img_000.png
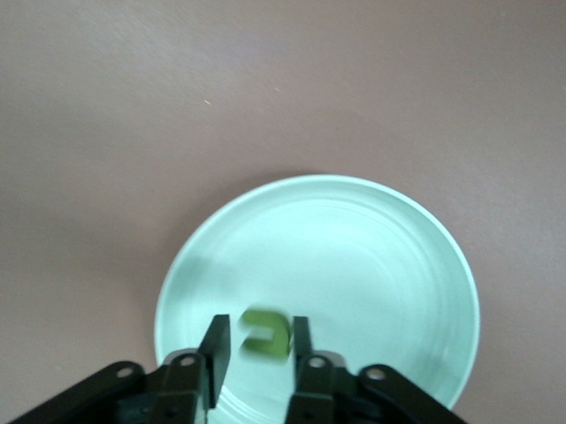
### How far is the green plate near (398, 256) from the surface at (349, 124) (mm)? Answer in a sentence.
The distance is about 90 mm.

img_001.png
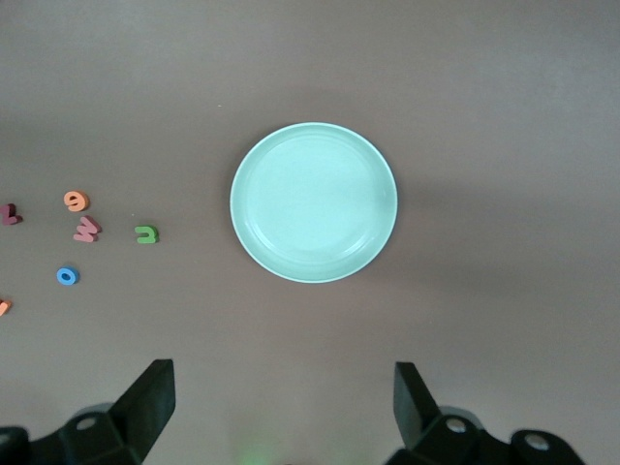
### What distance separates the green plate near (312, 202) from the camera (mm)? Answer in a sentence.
It's 465 mm away.

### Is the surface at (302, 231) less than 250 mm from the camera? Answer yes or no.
no

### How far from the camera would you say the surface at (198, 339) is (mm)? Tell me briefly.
Close to 542 mm.

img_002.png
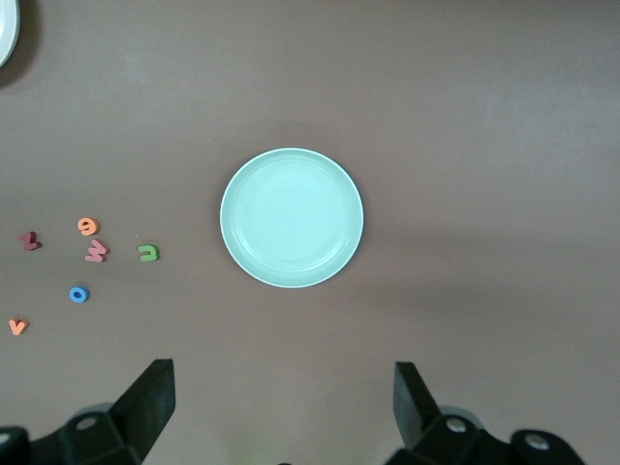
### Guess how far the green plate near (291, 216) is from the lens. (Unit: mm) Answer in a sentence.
I'd estimate 540 mm.

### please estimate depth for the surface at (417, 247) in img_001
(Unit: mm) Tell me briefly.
About 491 mm from the camera.

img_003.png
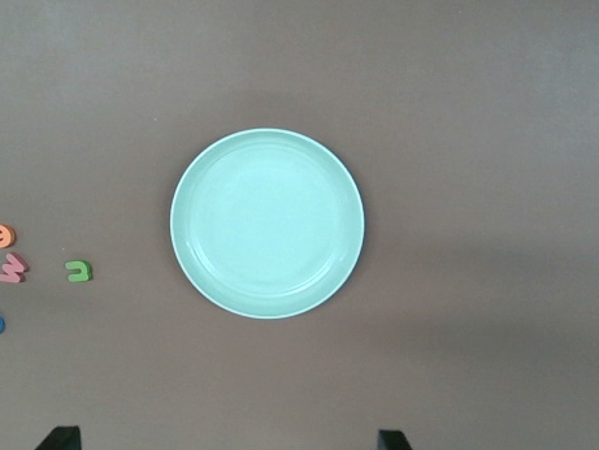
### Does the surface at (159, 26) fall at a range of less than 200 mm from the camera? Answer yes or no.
no

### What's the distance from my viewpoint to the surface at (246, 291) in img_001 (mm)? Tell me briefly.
Depth: 514 mm.

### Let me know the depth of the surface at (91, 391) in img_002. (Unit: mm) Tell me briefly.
612 mm.

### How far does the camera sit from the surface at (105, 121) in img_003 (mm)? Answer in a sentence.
The camera is 520 mm from the surface at (105, 121) in img_003.

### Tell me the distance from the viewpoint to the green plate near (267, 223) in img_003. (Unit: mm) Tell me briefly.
535 mm from the camera.

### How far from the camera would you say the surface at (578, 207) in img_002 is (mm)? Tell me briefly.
Depth: 546 mm.

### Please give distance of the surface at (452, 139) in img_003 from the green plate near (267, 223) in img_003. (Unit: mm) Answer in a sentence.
They're about 207 mm apart.

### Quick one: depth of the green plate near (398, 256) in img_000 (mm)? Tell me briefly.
About 221 mm from the camera.

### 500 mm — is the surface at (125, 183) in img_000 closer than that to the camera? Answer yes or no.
yes

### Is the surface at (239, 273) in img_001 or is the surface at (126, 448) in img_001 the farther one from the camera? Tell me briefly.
The surface at (239, 273) in img_001, I'd say.

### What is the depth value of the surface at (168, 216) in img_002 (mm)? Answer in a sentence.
That's 544 mm.

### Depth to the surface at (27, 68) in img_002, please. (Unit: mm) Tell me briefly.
Approximately 496 mm.

